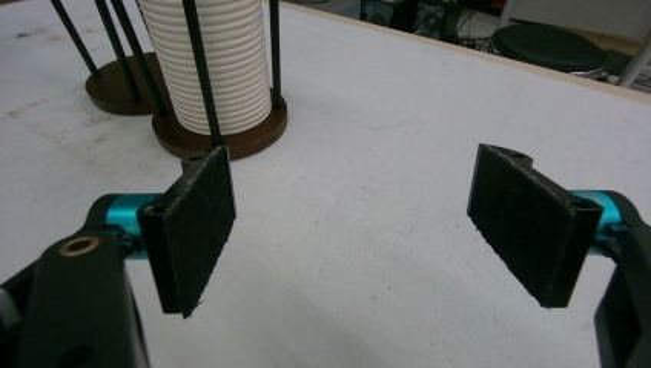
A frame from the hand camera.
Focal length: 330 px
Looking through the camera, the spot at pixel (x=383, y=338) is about 158 mm away.
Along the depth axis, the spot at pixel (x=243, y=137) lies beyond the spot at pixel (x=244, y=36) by 33 mm.
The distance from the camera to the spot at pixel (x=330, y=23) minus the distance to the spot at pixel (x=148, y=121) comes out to 176 mm.
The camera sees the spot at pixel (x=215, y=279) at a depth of 178 mm.
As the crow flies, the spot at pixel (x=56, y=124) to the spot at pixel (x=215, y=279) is 215 mm.
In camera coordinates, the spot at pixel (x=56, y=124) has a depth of 274 mm.
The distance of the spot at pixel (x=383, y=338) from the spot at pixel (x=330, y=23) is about 418 mm.
